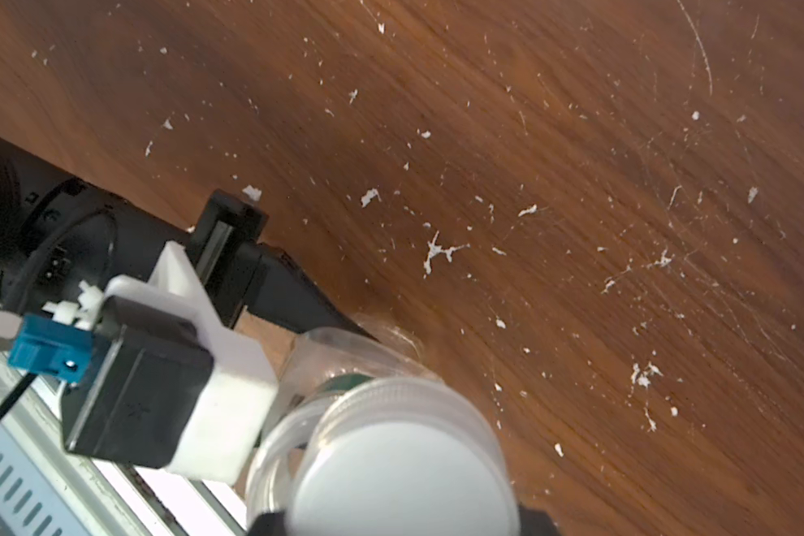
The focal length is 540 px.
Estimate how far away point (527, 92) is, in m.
0.374
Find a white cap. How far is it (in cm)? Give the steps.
Location: (402, 509)
Edge pixels: (287, 523), (518, 523)
Apparent size = 518 - 287 = 231 px
Real size ≈ 3.7 cm
Depth = focal length * real size / apparent size = 540 * 3.7 / 231 = 8.6 cm
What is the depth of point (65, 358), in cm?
14.5
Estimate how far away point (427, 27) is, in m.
0.387
